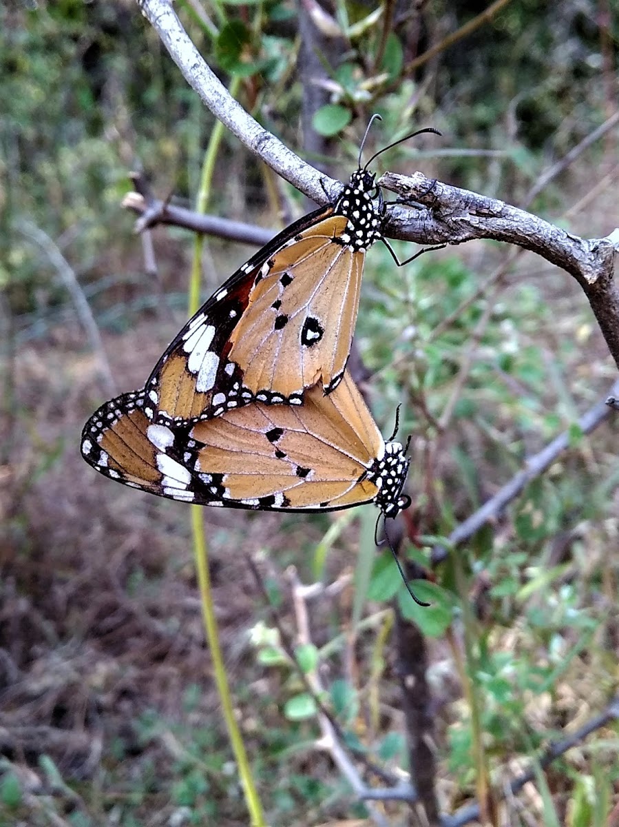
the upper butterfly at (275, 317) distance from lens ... 13 centimeters
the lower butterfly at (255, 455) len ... 5 centimeters
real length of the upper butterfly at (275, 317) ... 5 centimeters
